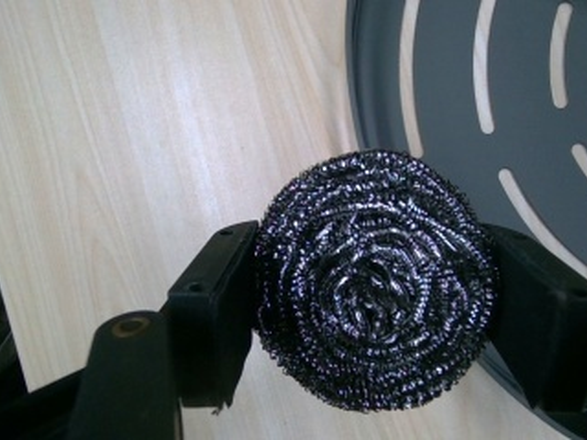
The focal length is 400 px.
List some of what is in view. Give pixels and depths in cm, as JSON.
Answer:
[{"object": "dark steel-wool scourer", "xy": [376, 290], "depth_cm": 7.5}, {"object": "dark grey quarter-round slotted shelf", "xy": [534, 110], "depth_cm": 20.3}]

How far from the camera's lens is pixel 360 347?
3.02 inches

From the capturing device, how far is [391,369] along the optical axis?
0.08m

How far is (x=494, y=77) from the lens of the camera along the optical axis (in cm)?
20.7

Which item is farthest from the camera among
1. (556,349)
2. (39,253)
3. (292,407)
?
(39,253)

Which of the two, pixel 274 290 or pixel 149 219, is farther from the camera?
pixel 149 219

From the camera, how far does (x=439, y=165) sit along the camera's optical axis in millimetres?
213

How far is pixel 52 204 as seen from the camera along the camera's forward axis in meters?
0.25

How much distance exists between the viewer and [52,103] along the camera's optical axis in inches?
9.96

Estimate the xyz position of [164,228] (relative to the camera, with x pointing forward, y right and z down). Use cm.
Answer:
(24.2, -7.5, 0.5)

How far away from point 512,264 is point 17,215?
27.8cm

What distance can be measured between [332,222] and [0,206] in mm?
259

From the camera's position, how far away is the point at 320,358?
80 mm

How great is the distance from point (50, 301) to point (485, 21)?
300 millimetres

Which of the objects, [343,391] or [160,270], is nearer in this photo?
[343,391]

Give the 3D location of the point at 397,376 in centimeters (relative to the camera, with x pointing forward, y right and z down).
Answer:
(7.7, 2.0, 3.1)

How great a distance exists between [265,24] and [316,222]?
18.8 centimetres

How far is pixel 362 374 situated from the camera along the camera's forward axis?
78 millimetres
